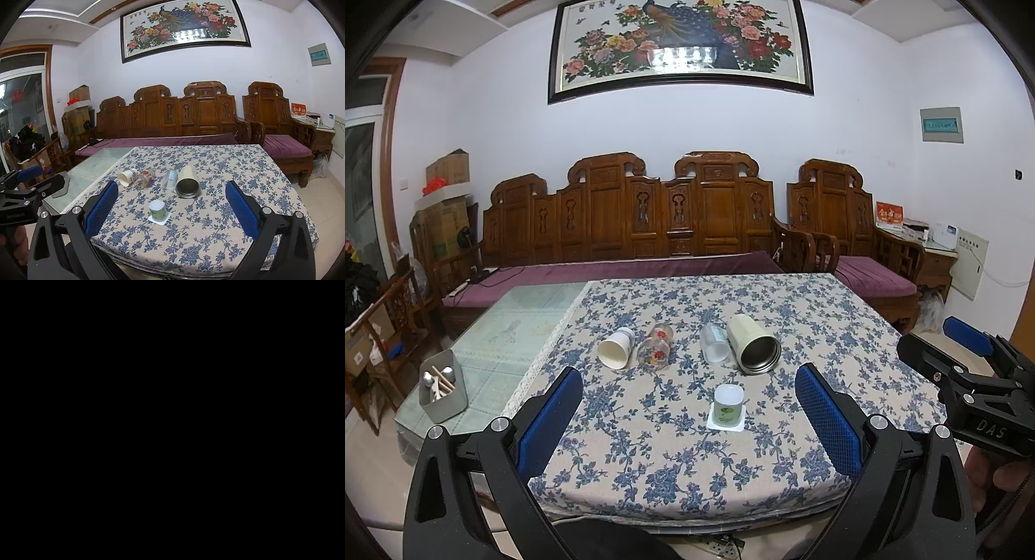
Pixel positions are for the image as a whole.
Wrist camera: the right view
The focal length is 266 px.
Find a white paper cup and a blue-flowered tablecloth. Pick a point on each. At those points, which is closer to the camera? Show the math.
White paper cup: pixel (615, 349), depth ≈ 52.5 cm
Blue-flowered tablecloth: pixel (820, 327), depth ≈ 65.2 cm
Comparison: 52.5 < 65.2
Closer to the camera: white paper cup
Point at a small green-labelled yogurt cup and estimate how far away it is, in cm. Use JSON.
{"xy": [725, 406], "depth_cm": 37.7}
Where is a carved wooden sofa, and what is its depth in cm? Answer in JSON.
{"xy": [647, 224], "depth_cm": 157.5}
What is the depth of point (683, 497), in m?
0.28
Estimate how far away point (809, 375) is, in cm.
10.0
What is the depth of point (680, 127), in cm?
141.5
